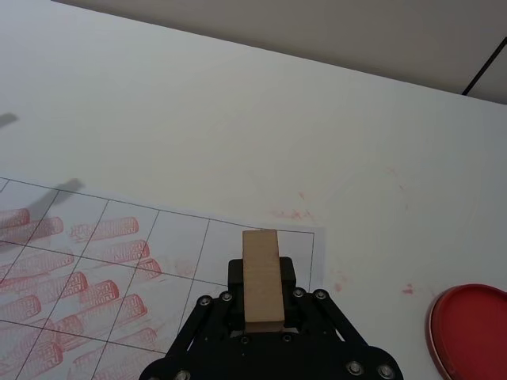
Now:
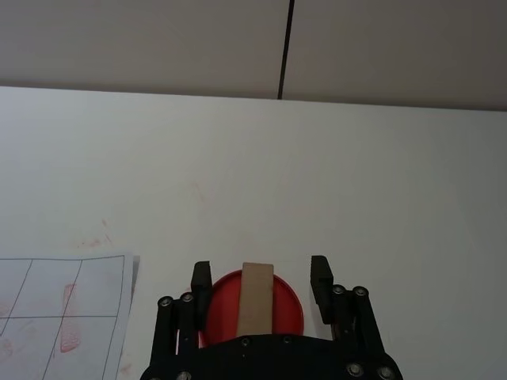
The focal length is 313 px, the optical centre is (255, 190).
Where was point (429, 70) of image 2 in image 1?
out of view
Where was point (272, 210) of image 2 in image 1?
[468, 205]
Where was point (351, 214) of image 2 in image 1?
out of view
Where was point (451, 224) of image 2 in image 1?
out of view
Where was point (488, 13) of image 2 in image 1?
out of view
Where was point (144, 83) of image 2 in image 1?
[305, 29]
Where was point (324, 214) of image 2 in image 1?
out of view
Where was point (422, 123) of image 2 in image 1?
out of view
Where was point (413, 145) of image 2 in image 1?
out of view
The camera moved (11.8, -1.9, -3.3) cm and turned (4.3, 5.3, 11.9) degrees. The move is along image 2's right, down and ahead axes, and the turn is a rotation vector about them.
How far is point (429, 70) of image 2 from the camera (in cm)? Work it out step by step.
In image 1: out of view, so can't triangulate
Estimated depth ≈ 35.5 cm
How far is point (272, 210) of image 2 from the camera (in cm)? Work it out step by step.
In image 1: (468, 205)
Lens distortion: small
With the camera's turn undone = (468, 205) rotated by (-4.3, -5.3, -11.9) degrees = (429, 188)
Disparity in x = 429 - 272 = 157 px
Pixels from centre = 429 - 255 = 174 px
Depth = (focal length * move right - pixels from centre * move ahead) / disparity = (313 * 11.8 - 174 * (-3.3)) / 157 = (3693.4 - (-574.2)) / 157 = 4267.6 / 157 = 27.2 cm
